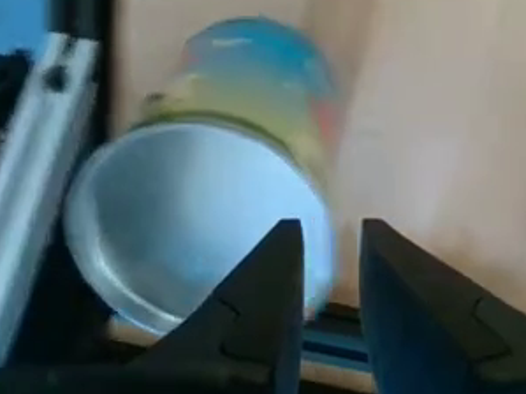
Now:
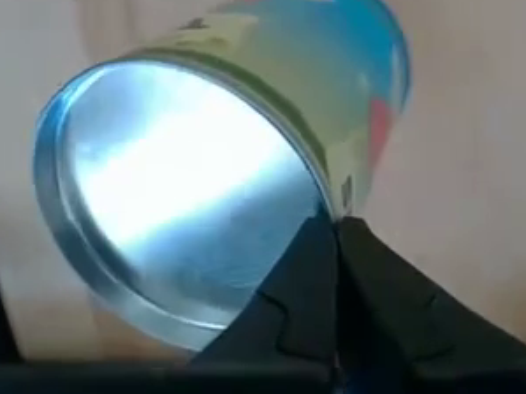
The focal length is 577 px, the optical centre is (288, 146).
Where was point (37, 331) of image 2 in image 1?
hidden
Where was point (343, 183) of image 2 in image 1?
moved
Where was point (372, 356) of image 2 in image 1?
on the gripper
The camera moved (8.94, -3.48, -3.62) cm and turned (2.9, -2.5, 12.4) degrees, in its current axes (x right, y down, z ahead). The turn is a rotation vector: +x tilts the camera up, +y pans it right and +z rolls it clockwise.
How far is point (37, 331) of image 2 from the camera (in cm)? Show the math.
Match in image 1: hidden, so can't triangulate
Depth ≈ 30.7 cm
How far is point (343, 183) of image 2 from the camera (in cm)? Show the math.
Match in image 1: it moved, so can't triangulate
Depth ≈ 11.1 cm
